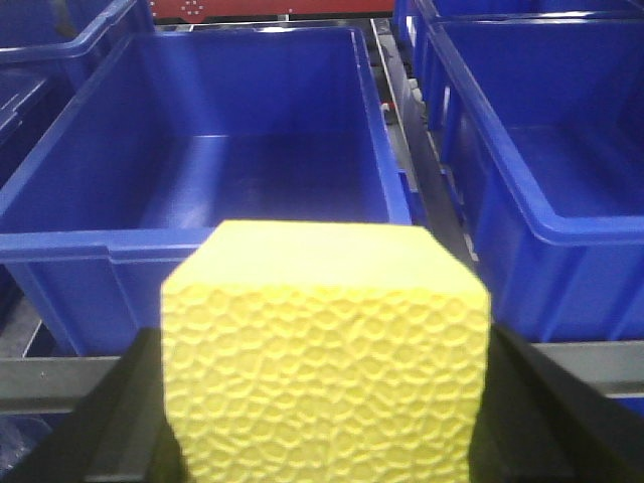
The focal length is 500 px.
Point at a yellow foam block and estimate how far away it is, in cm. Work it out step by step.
Location: (324, 346)
Endpoints: (161, 351), (487, 351)
Span in pixels = 487 - 161 = 326 px
Real span ≈ 5.4 cm
Depth = focal length × real span / span in pixels = 500 × 5.4 / 326 = 8.3 cm
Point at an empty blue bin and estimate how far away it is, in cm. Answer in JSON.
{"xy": [231, 170], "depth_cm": 76.1}
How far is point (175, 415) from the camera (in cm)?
8.5
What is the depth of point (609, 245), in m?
0.408
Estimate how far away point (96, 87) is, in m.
0.601
